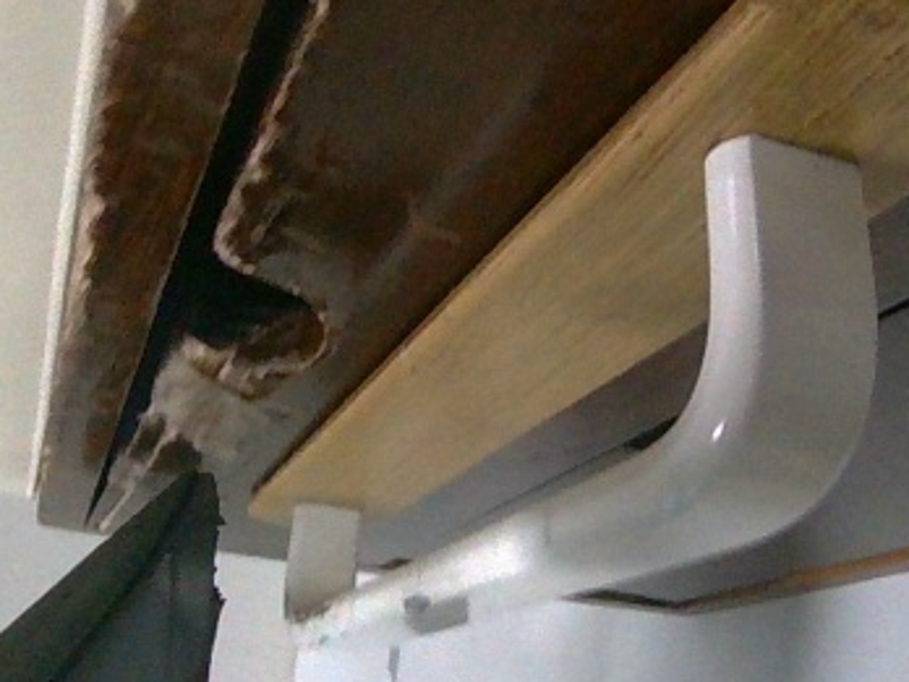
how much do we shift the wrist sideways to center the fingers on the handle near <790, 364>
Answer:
Right: 1.4 centimetres.
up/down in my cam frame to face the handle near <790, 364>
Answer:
Up.
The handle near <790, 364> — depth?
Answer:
Approximately 8.1 centimetres.
